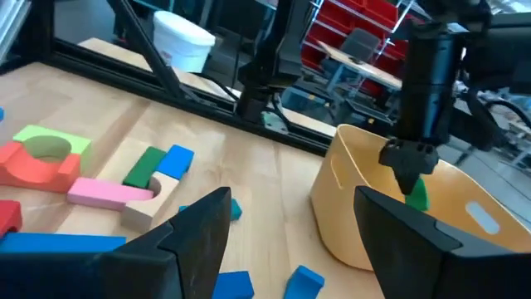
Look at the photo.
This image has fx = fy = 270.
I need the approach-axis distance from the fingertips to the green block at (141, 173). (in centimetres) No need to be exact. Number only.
19
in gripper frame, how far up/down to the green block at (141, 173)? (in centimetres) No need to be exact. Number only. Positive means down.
8
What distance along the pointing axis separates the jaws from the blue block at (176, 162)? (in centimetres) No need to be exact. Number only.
21
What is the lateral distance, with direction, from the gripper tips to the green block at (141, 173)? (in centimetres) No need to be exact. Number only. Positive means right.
-16
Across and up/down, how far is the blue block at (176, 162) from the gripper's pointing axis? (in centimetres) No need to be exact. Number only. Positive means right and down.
[-12, 8]
